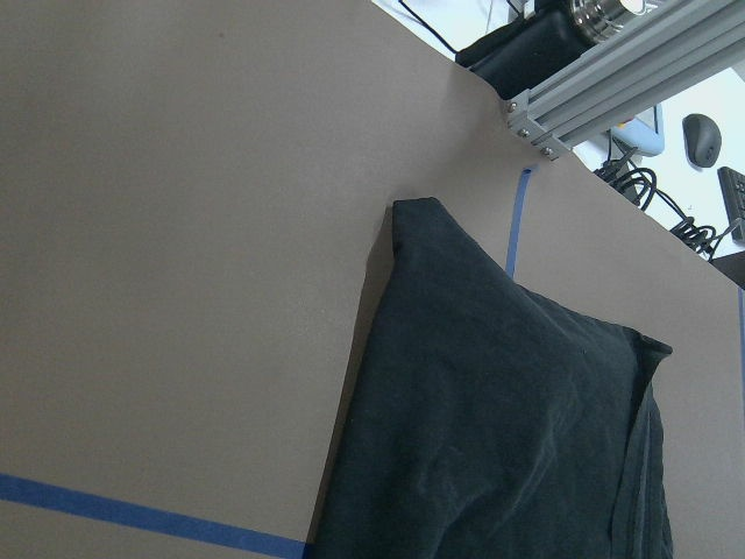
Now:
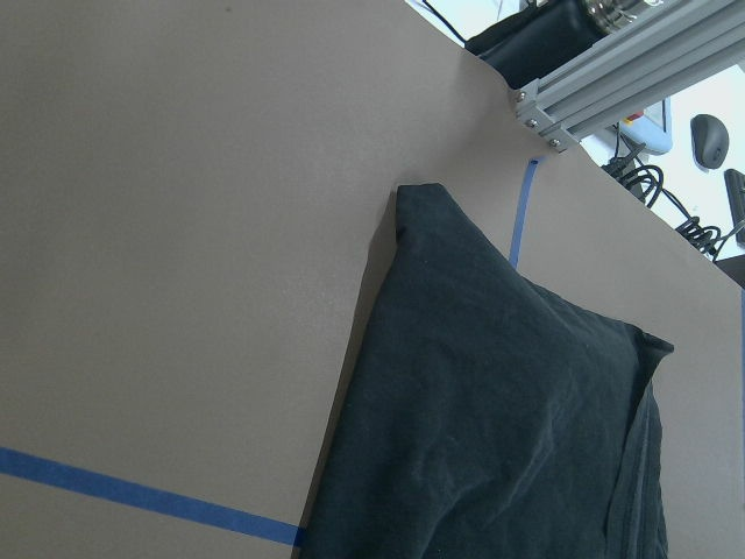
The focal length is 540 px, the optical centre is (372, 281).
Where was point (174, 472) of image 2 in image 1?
[181, 494]
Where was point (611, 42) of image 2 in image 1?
[601, 51]
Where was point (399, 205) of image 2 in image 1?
[396, 220]
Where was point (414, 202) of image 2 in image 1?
[410, 216]
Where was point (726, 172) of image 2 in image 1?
[720, 170]
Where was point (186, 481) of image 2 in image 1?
[194, 502]
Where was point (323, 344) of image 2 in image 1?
[324, 360]
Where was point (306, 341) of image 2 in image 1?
[308, 359]
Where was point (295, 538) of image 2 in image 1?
[302, 554]
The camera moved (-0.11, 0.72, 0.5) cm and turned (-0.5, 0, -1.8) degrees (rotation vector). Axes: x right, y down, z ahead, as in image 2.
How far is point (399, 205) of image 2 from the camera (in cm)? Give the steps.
Same point in image 1: (396, 220)
Lens distortion: small
Corrected for the turn = (396, 220) rotated by (0.5, 0, 1.8) degrees = (398, 216)
Disparity in y = 216 - 205 = 11 px
Pixels from centre = 216 - 281 = -65 px
Depth = (focal length × move down - pixels from centre × move ahead) / disparity = (540 × 0.72 - (-65) × 0.5) / 11 = (388.8 - (-32.5)) / 11 = 421.3 / 11 = 38.3 cm
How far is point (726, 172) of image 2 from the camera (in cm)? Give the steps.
Same point in image 1: (720, 170)
Lens distortion: small
Corrected for the turn = (720, 170) rotated by (0.5, 0, 1.8) degrees = (724, 176)
Disparity in y = 176 - 172 = 4 px, too small to triangulate
Depth ≈ 97.2 cm
